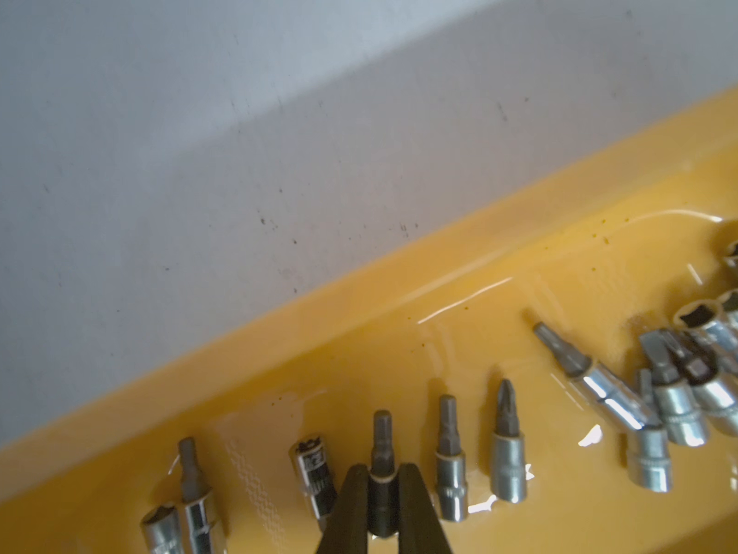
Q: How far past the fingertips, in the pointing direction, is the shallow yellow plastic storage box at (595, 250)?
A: 1.3in
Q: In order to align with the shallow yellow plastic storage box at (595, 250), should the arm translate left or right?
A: right
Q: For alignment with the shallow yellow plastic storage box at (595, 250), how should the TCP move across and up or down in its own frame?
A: right: 3.1in, up: 2.0in
